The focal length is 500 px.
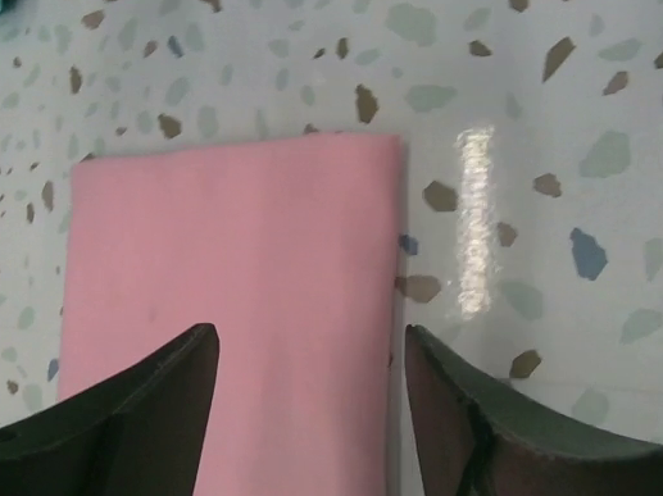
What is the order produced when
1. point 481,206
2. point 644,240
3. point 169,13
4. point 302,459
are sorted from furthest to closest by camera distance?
point 169,13
point 302,459
point 481,206
point 644,240

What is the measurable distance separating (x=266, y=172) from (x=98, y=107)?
0.14m

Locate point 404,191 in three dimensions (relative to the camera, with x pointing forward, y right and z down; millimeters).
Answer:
(218, 32, -25)

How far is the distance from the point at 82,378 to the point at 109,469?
24.0 centimetres

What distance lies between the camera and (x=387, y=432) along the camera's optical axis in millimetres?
212

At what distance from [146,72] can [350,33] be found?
13.2cm

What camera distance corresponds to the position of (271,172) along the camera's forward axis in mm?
248

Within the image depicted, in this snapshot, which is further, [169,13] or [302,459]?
[169,13]

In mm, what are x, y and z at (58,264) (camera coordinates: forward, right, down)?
(317, -173, 11)

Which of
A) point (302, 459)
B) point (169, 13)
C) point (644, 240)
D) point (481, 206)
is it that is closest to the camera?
point (644, 240)

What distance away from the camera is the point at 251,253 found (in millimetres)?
251

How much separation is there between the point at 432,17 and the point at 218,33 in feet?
0.39

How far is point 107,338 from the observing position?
11.23 inches

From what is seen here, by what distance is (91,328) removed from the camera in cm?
29.1

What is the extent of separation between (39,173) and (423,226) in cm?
26.6

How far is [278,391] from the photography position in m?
0.24

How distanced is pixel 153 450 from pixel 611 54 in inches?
7.89

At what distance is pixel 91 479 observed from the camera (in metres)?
0.07

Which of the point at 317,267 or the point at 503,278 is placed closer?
the point at 503,278

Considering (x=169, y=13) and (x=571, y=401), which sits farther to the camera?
(x=169, y=13)

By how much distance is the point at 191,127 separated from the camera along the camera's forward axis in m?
0.28

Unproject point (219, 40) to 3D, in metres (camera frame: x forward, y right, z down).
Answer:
(0.272, -0.061, -0.113)

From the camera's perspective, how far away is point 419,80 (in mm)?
219
